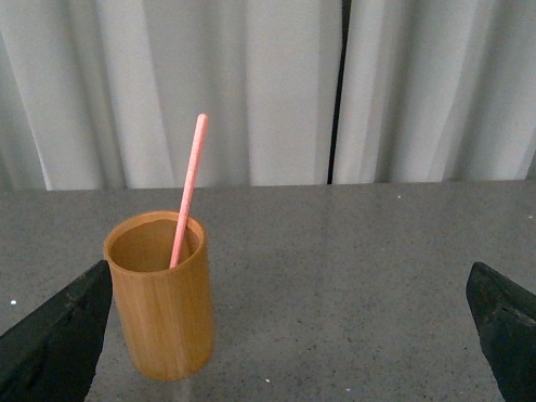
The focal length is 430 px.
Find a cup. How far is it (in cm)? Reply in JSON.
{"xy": [162, 301], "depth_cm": 32.2}
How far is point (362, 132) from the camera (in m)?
0.617
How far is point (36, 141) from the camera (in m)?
0.611
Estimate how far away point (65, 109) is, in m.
0.592
